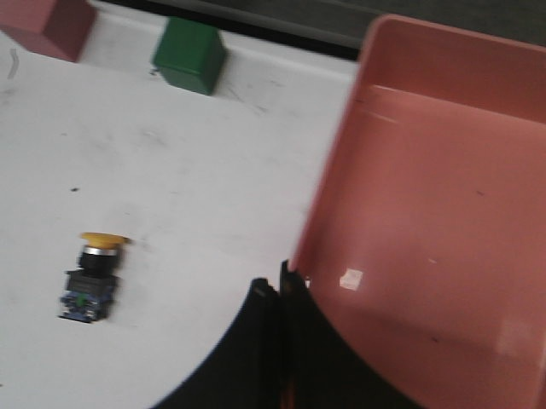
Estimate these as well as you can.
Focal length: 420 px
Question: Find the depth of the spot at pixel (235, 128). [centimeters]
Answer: About 41.1 centimeters

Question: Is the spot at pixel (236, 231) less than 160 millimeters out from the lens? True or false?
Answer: False

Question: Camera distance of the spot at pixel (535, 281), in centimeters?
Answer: About 35.9 centimeters

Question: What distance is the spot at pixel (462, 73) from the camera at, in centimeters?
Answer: About 32.9 centimeters

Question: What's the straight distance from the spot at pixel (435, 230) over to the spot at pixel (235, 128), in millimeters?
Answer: About 207 millimeters

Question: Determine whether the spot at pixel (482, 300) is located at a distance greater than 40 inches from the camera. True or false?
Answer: False

